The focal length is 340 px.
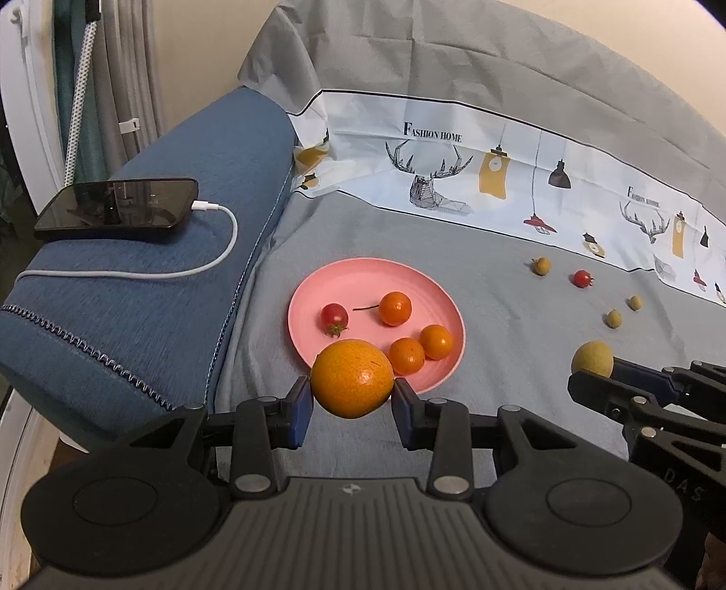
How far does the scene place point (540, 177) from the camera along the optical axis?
2.099 ft

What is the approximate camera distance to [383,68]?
0.546 meters

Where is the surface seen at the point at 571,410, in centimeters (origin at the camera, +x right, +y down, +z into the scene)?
(26.5, 13.0, 33.6)

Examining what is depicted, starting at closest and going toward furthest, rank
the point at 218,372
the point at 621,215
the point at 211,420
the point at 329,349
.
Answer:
1. the point at 211,420
2. the point at 329,349
3. the point at 218,372
4. the point at 621,215

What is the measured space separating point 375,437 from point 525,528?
0.275 meters

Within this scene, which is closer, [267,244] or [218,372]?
[218,372]

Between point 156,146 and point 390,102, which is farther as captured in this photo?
point 390,102

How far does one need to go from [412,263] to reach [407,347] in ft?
0.582

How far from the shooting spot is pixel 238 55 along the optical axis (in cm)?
67.8

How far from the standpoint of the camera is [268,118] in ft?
1.593

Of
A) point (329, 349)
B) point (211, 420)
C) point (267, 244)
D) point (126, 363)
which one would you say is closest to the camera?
point (211, 420)

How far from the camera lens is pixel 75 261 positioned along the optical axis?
19.3cm

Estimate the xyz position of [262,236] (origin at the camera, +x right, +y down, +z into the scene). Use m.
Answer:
(-0.125, -0.091, 0.443)

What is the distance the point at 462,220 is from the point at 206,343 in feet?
1.571

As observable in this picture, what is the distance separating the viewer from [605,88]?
0.506 m

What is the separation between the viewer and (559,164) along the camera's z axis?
0.621 meters

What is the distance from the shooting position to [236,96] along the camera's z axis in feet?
1.691

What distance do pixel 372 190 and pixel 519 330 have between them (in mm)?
359

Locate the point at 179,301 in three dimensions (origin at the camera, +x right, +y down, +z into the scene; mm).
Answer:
(-135, -2, 237)

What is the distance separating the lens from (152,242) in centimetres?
23.3

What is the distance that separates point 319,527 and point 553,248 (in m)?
0.653

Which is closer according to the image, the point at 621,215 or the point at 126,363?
the point at 126,363

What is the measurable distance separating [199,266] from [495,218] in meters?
0.546
